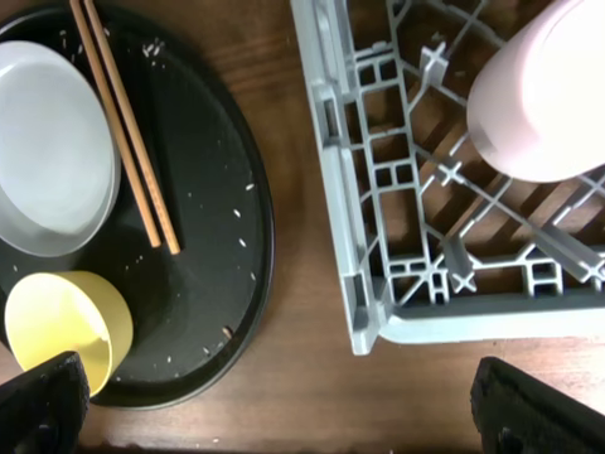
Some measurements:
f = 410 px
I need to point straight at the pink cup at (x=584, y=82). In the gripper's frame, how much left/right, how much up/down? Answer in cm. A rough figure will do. right 11 cm, up 6 cm
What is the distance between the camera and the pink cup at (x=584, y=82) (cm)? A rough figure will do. approx. 14 cm
